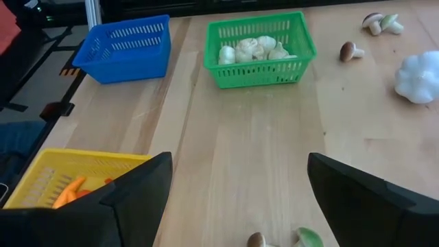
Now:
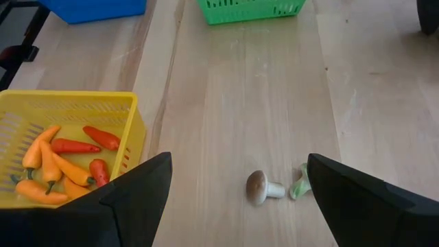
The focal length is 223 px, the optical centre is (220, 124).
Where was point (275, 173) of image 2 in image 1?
[274, 234]
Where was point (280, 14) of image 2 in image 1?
[282, 81]
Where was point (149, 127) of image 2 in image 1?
hidden
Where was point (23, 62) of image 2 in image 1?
[60, 117]
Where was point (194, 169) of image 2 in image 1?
[200, 225]
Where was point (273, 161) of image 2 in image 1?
[273, 222]
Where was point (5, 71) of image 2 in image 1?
[45, 123]
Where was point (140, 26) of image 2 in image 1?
[161, 87]
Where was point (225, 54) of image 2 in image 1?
[233, 116]
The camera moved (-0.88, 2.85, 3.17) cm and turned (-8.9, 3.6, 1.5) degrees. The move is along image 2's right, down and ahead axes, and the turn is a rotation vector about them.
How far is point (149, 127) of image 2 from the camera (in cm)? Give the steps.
In image 1: hidden, so can't triangulate
Depth by eye ≈ 25.2 cm
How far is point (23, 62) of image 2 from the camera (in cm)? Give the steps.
In image 1: (60, 117)
Lens distortion: small
With the camera's turn undone = (60, 117) rotated by (8.9, -3.6, -1.5) degrees = (34, 85)
Parallax in y = 85 - 62 = 23 px
Pixels from centre = 85 - 124 = -39 px
Depth = (focal length · move down - pixels from centre · move ahead) / parallax = (223 · 2.85 - (-39) · 3.17) / 23 = (635.55 - (-123.63)) / 23 = 759.18 / 23 = 33.0 cm
